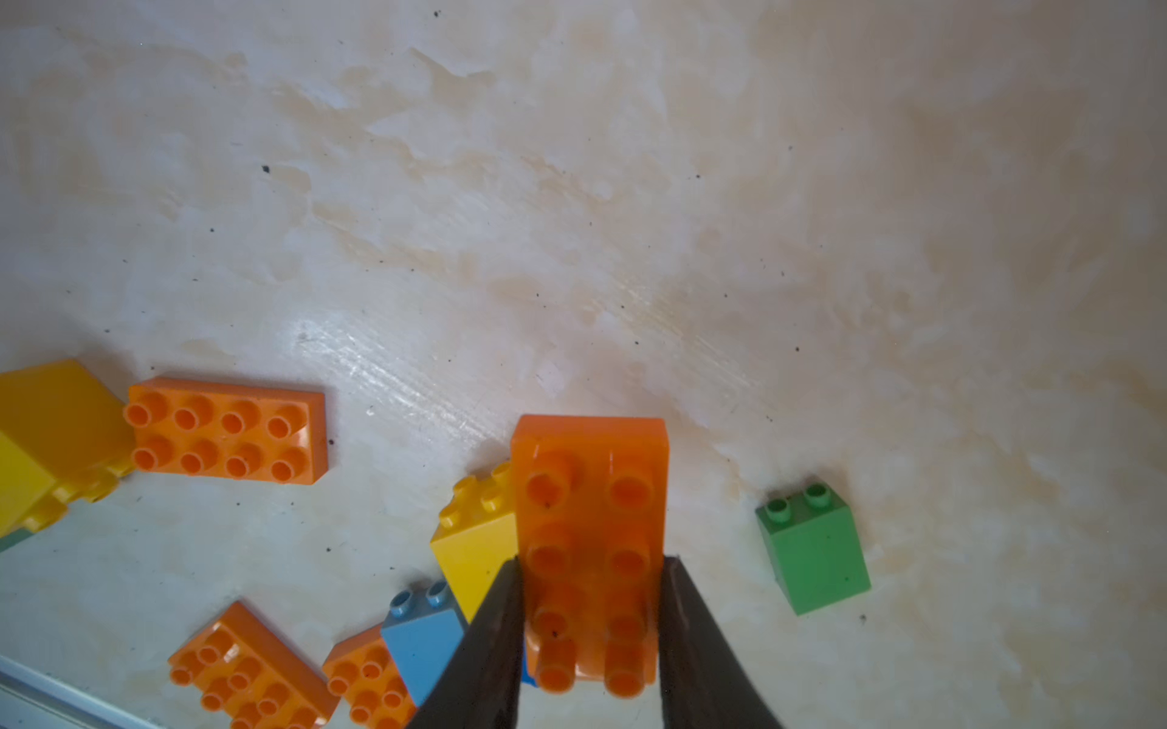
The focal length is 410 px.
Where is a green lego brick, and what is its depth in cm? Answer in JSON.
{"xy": [808, 522], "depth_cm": 15.8}
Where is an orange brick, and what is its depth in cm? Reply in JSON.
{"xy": [228, 431], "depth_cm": 14.5}
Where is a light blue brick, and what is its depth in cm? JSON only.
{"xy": [423, 629], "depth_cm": 16.3}
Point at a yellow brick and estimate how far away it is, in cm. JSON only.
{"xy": [476, 542], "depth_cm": 13.7}
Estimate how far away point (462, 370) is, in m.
0.157
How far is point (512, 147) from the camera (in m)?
0.141
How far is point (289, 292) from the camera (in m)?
0.149
